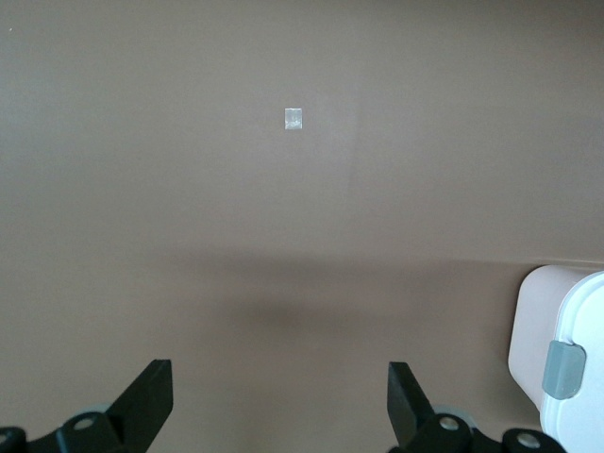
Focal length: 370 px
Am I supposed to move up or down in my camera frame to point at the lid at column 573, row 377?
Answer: Down.
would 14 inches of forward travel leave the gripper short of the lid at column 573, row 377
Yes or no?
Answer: No.
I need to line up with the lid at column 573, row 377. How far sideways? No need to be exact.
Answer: Right: 12 inches.
